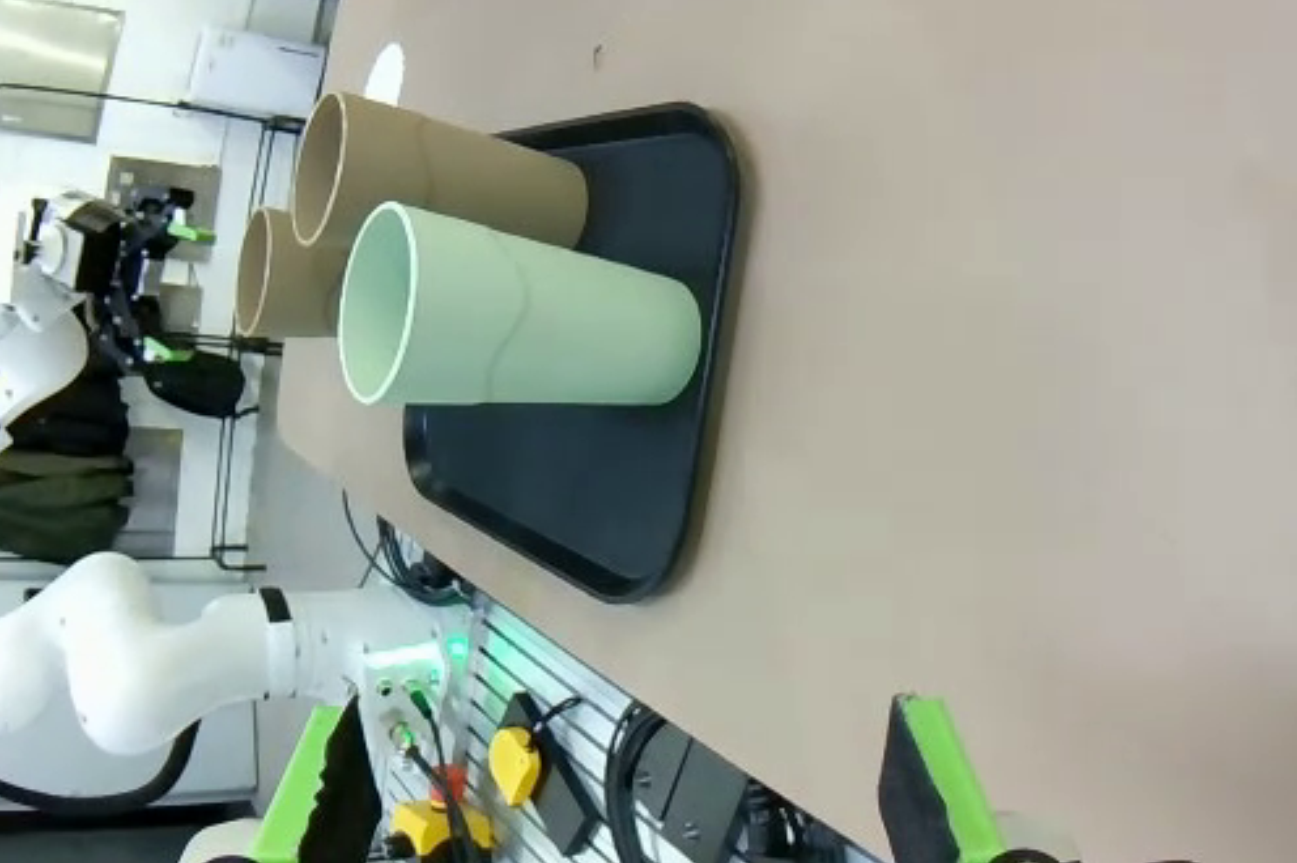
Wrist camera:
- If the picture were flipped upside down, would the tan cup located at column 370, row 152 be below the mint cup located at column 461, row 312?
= yes
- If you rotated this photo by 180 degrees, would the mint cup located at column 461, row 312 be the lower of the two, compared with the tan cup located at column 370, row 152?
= no
